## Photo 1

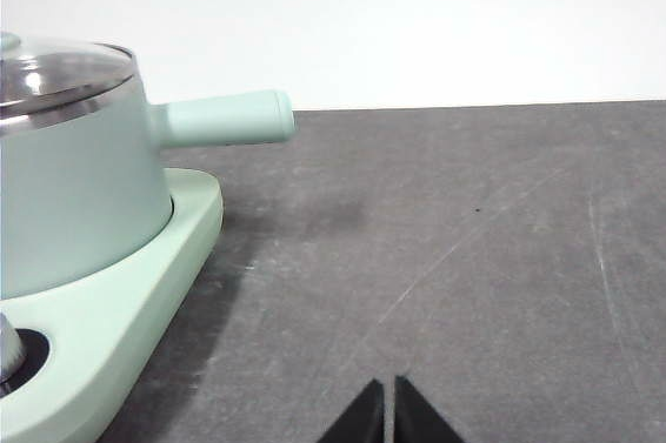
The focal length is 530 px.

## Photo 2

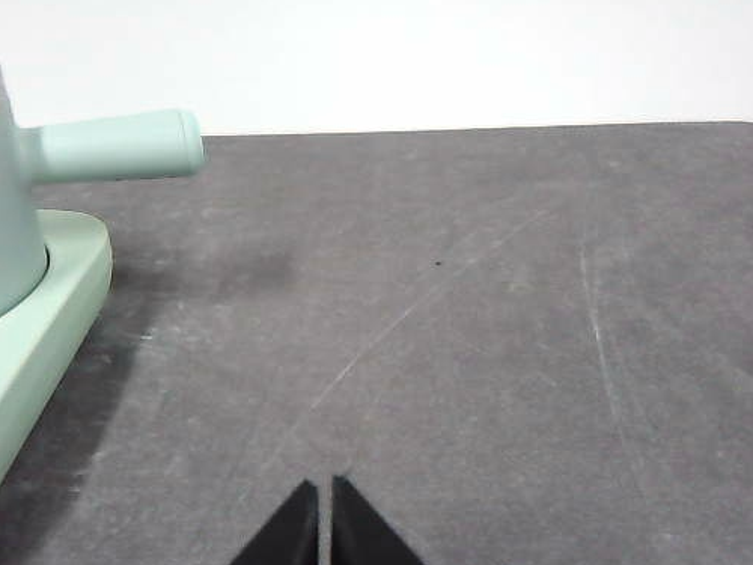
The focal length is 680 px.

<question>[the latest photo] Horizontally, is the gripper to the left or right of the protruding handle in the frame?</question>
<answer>right</answer>
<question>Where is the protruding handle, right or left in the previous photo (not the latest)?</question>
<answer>left</answer>
